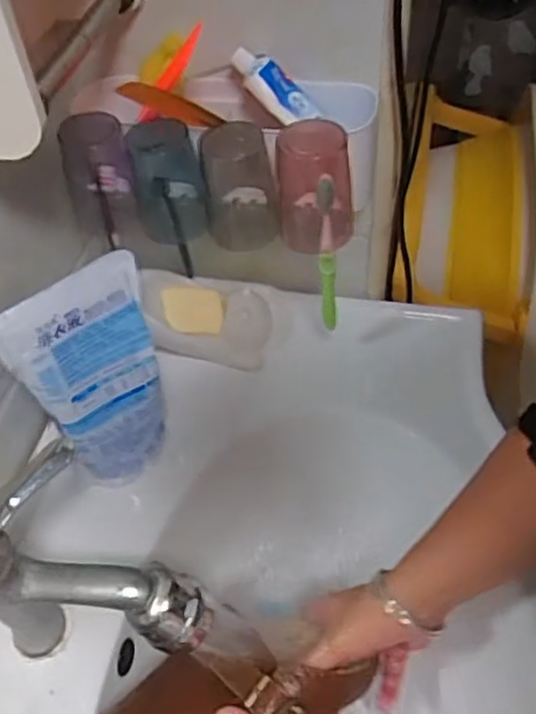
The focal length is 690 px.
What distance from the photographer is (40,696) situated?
0.53 meters

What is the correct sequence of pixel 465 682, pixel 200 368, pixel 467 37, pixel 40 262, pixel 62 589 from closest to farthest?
pixel 62 589 < pixel 465 682 < pixel 40 262 < pixel 200 368 < pixel 467 37

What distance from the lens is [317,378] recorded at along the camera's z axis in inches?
28.93

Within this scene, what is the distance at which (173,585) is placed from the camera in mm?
487

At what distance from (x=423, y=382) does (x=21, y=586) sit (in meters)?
0.42

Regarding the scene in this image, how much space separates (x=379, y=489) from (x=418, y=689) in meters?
0.18

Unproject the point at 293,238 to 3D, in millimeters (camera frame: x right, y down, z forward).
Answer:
(22, -104, 603)

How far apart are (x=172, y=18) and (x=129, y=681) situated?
1.810ft

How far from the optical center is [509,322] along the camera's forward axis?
858 millimetres

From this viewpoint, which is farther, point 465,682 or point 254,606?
point 254,606

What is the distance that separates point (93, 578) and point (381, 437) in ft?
1.07

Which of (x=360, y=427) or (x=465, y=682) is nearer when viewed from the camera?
(x=465, y=682)

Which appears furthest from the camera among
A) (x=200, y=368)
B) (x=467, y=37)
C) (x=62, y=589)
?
(x=467, y=37)

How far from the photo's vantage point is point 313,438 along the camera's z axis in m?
0.70

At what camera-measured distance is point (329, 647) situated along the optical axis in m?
0.53

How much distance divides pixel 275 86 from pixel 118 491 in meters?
0.40

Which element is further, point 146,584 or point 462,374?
point 462,374

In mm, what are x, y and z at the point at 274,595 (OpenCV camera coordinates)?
(5, 234, 697)

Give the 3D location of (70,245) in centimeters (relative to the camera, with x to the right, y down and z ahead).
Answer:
(-20.7, -11.7, 70.9)

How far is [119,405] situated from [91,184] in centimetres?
20.6

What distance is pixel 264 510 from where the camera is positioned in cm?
70.3

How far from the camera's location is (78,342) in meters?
0.54

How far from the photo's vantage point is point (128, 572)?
1.573 ft
